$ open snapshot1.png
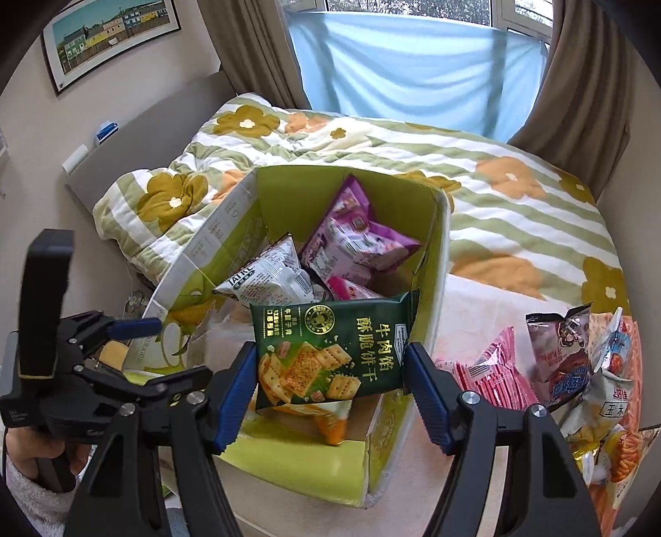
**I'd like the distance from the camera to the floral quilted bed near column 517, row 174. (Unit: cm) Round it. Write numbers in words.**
seventy-one centimetres

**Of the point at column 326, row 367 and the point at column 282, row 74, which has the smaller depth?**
the point at column 326, row 367

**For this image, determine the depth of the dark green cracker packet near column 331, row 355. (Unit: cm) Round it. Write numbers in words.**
eleven centimetres

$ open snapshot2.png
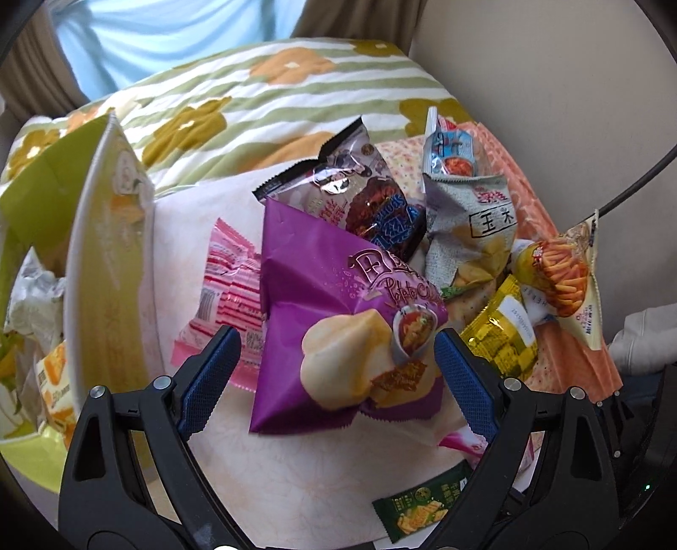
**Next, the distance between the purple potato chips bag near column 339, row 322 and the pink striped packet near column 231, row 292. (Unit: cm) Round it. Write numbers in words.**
eight centimetres

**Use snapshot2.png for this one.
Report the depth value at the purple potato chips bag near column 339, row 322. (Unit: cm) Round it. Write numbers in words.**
eleven centimetres

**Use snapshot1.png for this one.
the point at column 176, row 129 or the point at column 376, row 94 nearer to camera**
the point at column 176, row 129

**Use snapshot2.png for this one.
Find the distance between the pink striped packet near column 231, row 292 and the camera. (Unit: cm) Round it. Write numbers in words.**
fifteen centimetres

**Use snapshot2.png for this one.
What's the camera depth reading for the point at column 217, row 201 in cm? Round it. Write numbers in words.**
twenty-five centimetres

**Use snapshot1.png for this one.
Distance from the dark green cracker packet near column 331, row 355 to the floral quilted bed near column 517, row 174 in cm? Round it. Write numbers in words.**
one hundred three centimetres

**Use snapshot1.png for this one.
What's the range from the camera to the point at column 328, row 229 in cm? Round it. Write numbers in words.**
twenty-seven centimetres

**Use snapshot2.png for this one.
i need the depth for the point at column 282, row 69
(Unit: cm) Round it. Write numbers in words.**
sixty-nine centimetres

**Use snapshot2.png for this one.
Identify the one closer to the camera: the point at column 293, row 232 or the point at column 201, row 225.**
the point at column 293, row 232

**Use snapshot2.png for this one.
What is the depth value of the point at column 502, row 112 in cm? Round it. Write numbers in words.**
sixty-five centimetres

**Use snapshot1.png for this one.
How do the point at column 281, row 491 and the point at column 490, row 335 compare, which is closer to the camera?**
the point at column 281, row 491

